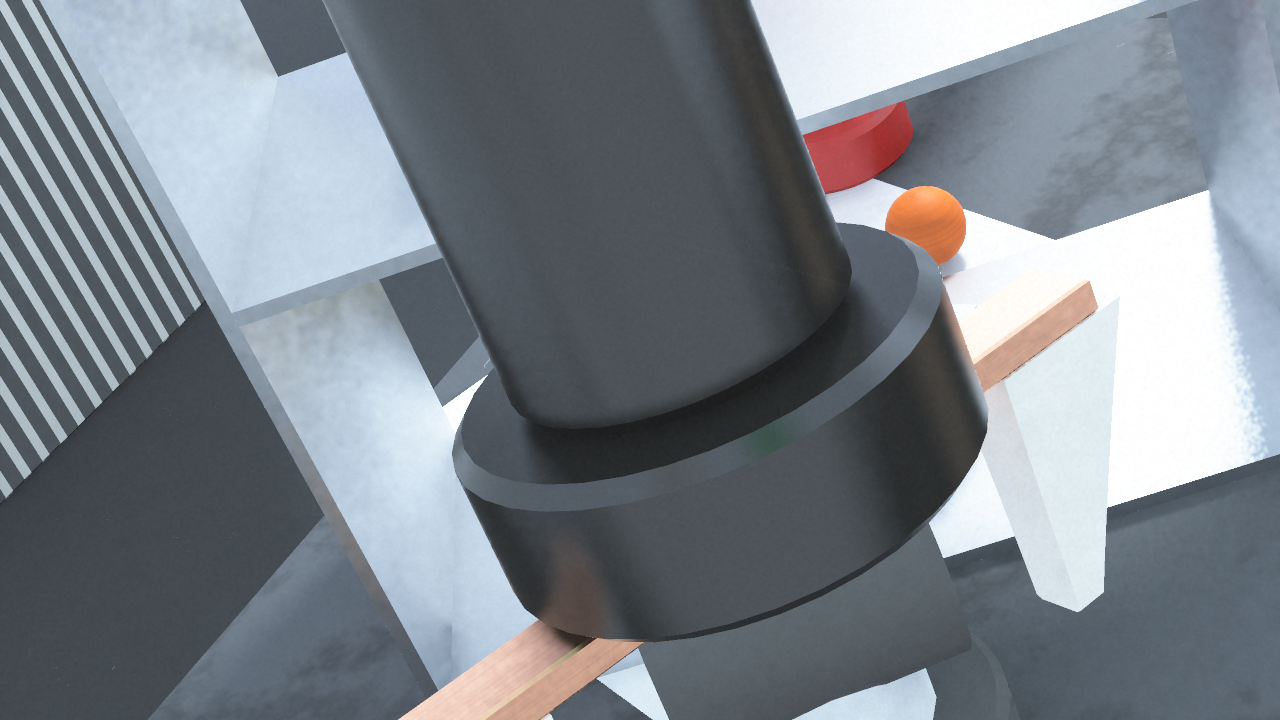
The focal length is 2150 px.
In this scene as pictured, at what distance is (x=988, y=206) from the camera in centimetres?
117.1

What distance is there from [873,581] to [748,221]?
489mm

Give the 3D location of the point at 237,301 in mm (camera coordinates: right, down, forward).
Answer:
(-161, -23, 859)

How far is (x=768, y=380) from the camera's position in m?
0.284

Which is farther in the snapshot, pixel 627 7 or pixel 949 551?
pixel 949 551

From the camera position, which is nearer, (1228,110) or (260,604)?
(1228,110)

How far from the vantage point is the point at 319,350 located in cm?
95.5

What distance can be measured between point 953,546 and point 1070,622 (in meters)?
0.072

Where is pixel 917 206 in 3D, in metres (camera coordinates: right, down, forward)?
(0.144, -0.080, 1.116)

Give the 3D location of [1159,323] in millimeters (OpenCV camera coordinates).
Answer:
(247, -17, 1023)

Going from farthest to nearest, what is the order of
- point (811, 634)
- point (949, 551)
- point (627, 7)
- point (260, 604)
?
point (260, 604), point (949, 551), point (811, 634), point (627, 7)

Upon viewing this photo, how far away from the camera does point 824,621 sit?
29.67 inches

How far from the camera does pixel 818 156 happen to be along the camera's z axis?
1221 millimetres

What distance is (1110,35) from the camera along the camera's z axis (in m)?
1.275

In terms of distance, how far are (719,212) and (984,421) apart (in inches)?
2.12

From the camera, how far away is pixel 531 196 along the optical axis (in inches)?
10.58

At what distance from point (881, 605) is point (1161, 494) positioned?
0.226m

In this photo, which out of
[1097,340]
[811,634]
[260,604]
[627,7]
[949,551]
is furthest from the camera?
[260,604]

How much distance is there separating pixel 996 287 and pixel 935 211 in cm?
5.3

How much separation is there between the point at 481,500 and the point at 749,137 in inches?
2.45

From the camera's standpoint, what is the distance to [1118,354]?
1015 millimetres

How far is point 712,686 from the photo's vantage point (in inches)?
29.79
